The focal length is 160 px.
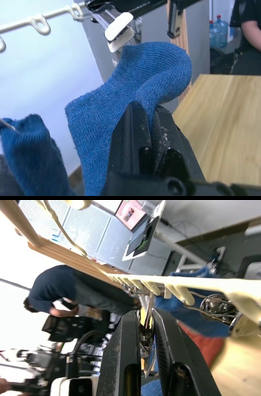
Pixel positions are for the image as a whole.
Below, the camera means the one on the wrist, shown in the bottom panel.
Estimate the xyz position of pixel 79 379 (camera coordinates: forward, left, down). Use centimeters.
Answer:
(19.6, 6.5, 10.1)

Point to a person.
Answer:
(61, 290)

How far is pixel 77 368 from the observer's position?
214mm

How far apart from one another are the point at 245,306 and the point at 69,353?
22.5cm

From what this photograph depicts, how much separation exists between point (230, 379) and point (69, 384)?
0.283 metres

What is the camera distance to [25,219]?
29.6 cm

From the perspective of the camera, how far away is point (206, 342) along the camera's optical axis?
1.172 feet

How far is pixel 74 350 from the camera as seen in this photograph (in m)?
0.232

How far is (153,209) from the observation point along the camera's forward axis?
1.318 metres

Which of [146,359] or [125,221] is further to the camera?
[125,221]

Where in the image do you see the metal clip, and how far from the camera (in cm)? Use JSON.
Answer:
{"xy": [147, 334], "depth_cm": 9.7}

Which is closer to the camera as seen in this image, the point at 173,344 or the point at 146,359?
the point at 173,344

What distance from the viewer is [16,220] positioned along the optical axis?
27.3cm

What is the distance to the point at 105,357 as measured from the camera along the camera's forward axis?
65mm

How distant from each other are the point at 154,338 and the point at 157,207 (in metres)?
1.429

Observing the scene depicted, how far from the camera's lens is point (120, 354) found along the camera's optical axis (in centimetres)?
6.3

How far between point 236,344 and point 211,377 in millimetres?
308

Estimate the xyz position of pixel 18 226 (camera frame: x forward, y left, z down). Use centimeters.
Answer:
(29.4, 21.3, -13.4)

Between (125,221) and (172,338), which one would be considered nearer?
(172,338)
